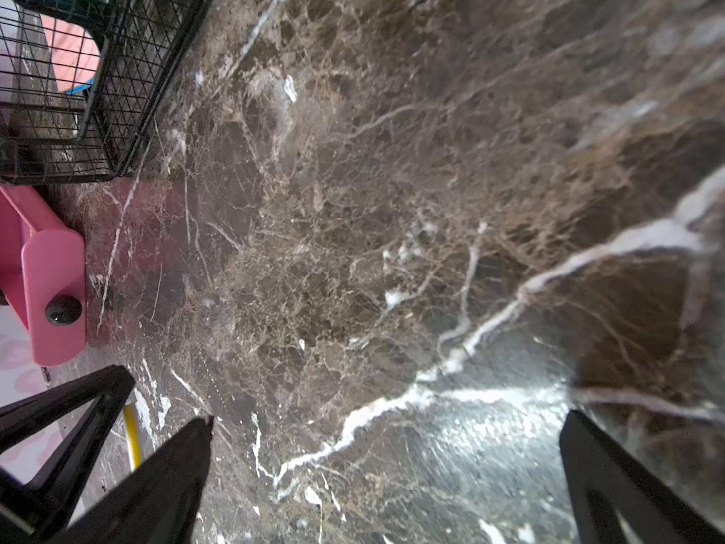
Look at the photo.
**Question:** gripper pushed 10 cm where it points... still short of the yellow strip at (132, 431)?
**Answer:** yes

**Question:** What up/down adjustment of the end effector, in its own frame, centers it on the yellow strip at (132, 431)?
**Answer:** down: 24.7 cm

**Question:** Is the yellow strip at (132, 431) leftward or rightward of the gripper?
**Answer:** left

